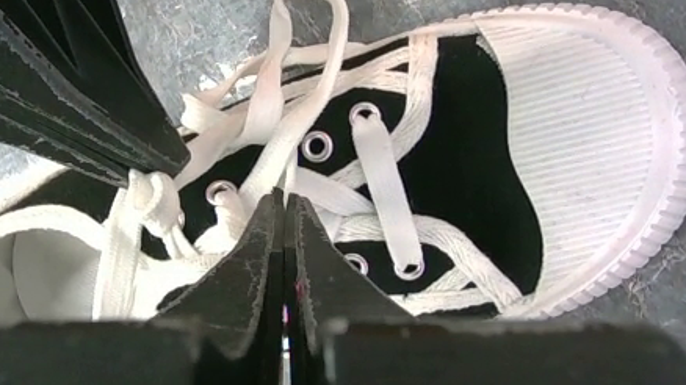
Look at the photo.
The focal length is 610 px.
If this photo were rotated a quarter turn clockwise, which part would the shoe end up in, top or bottom?
Answer:
bottom
Quick one, camera's view: which side of the shoe is farther from the gripper, left or right?
Answer:
right
